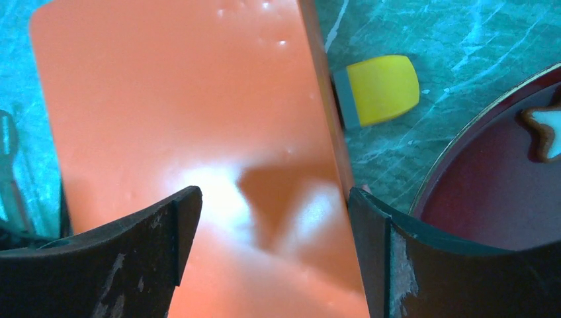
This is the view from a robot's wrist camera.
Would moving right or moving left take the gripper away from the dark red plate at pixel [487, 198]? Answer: left
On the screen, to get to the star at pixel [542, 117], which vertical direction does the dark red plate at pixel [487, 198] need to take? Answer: up
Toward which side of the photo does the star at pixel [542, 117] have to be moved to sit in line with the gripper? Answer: left
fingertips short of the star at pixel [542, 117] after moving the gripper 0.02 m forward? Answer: Yes.
